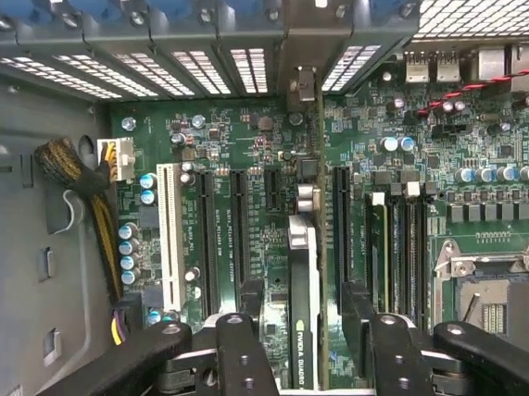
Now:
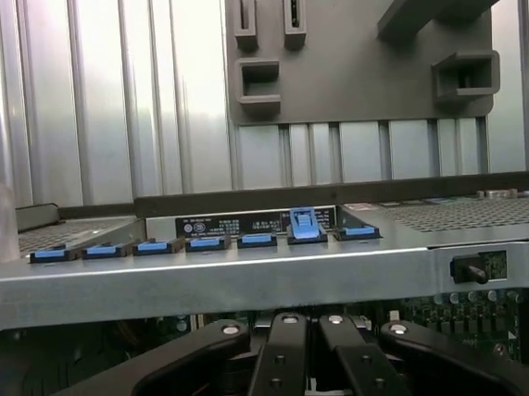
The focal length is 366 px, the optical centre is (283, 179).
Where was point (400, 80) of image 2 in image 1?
out of view
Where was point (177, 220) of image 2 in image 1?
hidden
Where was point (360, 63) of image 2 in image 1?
out of view
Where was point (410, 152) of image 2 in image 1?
hidden
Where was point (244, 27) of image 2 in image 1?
out of view
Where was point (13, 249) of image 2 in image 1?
out of view
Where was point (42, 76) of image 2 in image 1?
out of view
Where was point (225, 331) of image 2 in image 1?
on the gripper
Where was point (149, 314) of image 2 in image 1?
moved
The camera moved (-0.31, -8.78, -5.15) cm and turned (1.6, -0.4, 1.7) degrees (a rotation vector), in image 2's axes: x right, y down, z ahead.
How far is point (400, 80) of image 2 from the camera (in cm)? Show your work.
In image 1: out of view, so can't triangulate
Estimated depth ≈ 28.7 cm
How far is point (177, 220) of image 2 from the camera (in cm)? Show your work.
In image 1: hidden, so can't triangulate
Estimated depth ≈ 27.1 cm
